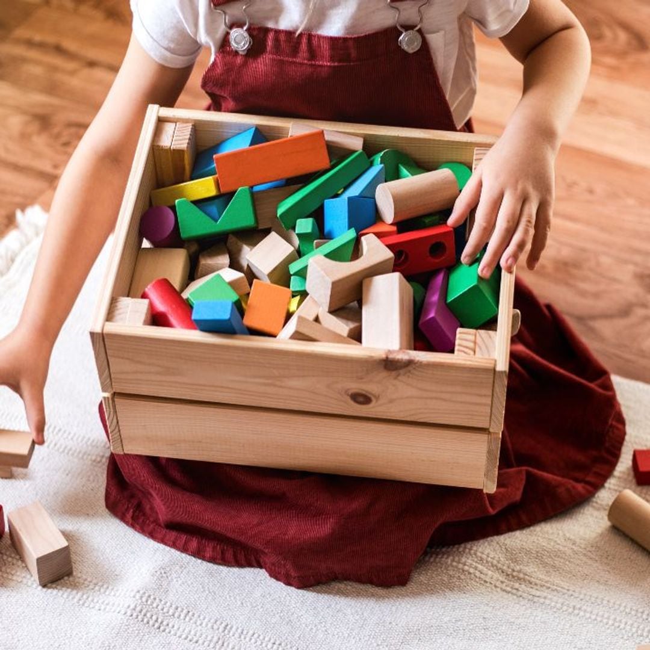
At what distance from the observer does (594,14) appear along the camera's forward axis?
1835 mm

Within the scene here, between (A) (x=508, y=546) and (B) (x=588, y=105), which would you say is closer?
(A) (x=508, y=546)

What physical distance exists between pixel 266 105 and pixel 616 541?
23.2 inches

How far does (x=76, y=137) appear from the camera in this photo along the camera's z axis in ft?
5.18

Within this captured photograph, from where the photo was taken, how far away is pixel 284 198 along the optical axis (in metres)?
0.92

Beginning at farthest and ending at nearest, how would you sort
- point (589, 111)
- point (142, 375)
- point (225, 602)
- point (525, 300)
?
point (589, 111) → point (525, 300) → point (225, 602) → point (142, 375)

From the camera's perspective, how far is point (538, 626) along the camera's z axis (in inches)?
39.1

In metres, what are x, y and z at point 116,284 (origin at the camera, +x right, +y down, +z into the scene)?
(-0.17, -0.03, 0.82)

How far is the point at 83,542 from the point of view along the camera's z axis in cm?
105

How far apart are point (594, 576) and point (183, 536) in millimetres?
431

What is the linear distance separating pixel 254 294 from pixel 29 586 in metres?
0.42

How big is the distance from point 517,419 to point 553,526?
0.44 ft

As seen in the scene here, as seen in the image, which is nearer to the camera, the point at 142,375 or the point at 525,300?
the point at 142,375

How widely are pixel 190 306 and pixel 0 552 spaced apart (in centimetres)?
38

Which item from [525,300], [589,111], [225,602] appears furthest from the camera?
[589,111]

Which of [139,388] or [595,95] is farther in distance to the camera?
[595,95]

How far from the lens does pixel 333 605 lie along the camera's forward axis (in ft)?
3.28

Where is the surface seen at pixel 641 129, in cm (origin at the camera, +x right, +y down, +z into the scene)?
(52, -32, 162)

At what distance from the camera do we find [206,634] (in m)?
0.98

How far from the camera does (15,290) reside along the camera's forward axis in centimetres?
132

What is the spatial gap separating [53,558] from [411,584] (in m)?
0.36

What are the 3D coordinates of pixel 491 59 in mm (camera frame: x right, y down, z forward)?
(292, -465, 1743)

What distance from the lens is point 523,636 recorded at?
38.8 inches
